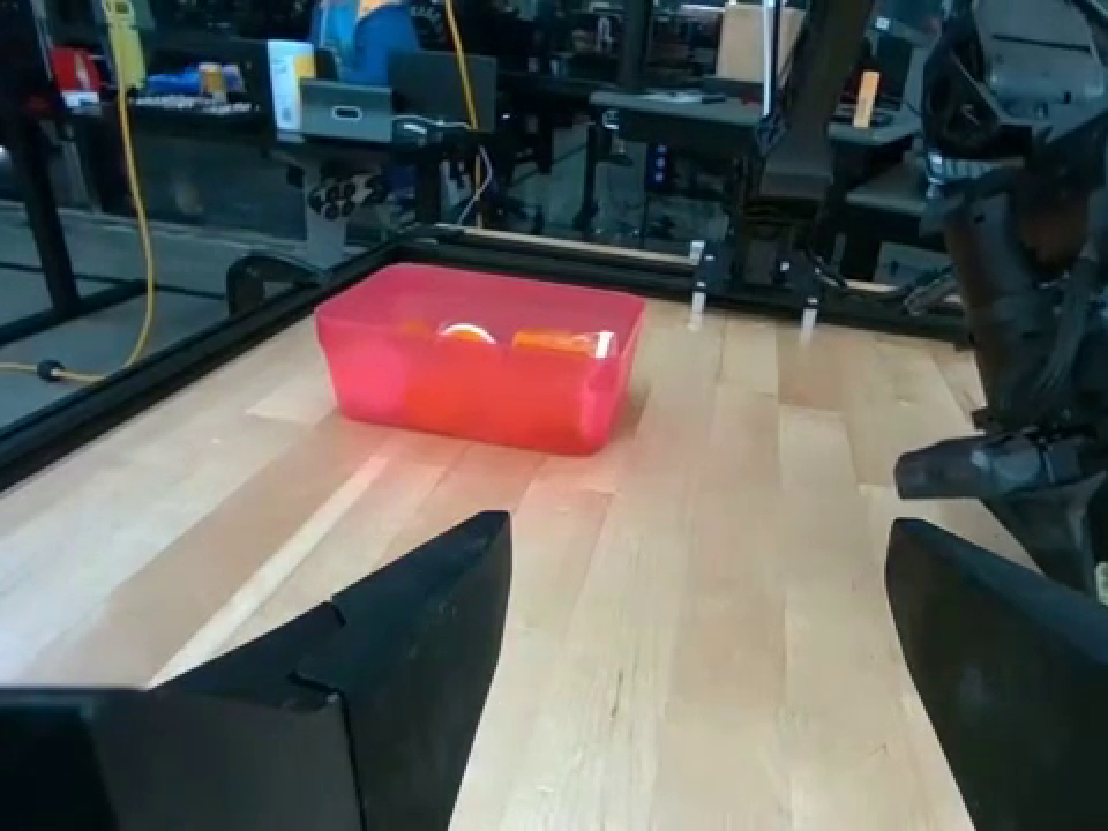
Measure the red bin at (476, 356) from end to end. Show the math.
Real size ≈ 17.8 cm
Edges: (318, 332), (626, 378)
Size in pixels = √((626 - 318)² + (378 - 332)²) = 311 px
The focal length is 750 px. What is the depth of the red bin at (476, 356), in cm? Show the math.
Distance from the camera = focal length · real size / size in pixels = 750 · 17.8 / 311 = 42.9 cm
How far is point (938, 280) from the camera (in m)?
0.723
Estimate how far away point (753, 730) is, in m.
0.279
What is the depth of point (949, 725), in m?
0.088
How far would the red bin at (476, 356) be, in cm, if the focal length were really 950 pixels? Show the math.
Distance from the camera = focal length · real size / size in pixels = 950 · 17.8 / 311 = 54.4 cm
